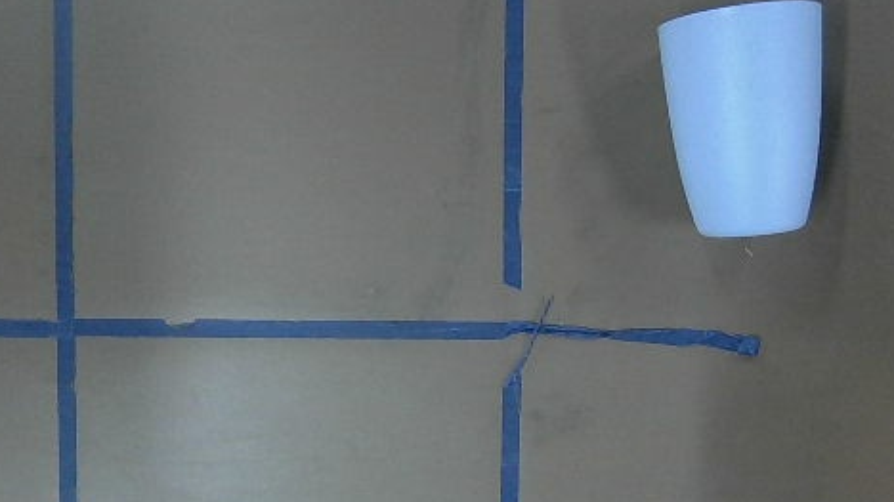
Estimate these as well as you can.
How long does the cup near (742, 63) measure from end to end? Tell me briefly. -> Estimated 10.7cm.
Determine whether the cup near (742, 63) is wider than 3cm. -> Yes
